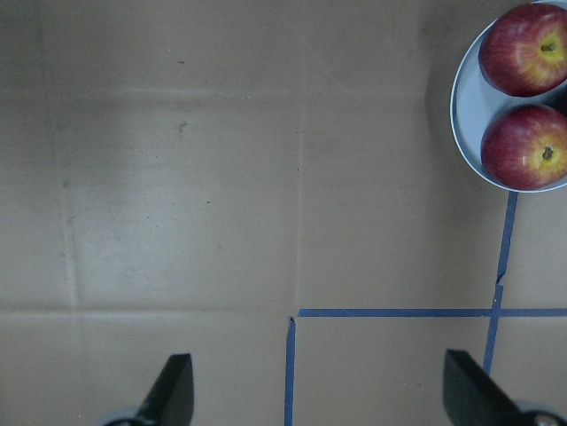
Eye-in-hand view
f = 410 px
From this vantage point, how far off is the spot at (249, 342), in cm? approx. 48.1 cm
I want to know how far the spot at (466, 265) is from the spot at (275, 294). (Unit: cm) approx. 21.8 cm
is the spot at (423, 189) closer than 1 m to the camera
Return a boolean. true
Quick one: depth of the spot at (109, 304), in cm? approx. 46.4 cm
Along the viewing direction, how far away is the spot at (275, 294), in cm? approx. 46.7 cm
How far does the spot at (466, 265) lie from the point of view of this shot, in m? approx. 0.465 m
